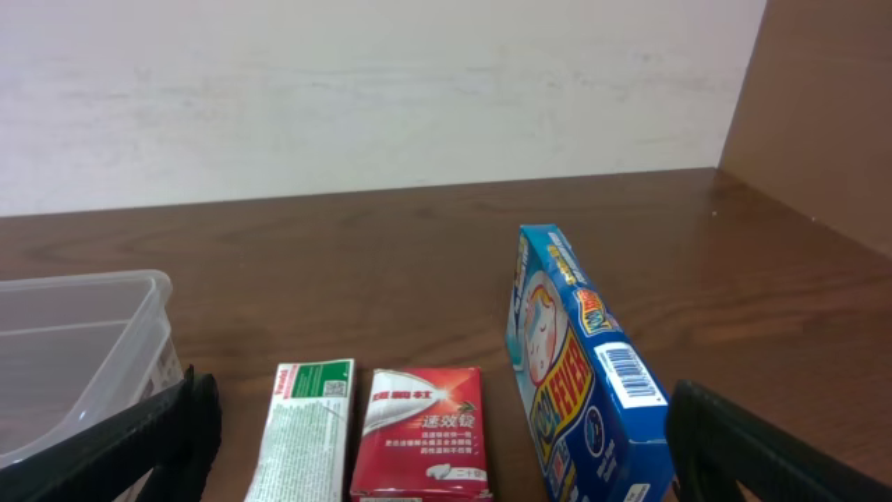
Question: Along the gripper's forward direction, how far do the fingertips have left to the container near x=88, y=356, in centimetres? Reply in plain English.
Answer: Along where the gripper points, the separation between its tips and the container near x=88, y=356 is 16.2cm.

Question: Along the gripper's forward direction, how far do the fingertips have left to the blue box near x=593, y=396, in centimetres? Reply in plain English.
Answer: Along where the gripper points, the separation between its tips and the blue box near x=593, y=396 is 8.2cm.

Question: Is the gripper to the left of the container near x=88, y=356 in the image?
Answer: no

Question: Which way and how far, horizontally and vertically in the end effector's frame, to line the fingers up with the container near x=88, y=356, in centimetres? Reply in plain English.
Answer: Aligning the claw with the container near x=88, y=356 in the gripper frame takes 23.1cm left and 11.3cm down.

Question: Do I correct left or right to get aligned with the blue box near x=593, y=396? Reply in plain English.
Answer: Relative to the gripper, the blue box near x=593, y=396 is on the right.

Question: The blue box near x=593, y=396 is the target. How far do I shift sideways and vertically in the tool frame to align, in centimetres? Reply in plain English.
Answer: In the gripper frame, pointing the fingers straight at the blue box near x=593, y=396 calls for a shift of 6.6cm right and 7.0cm down.

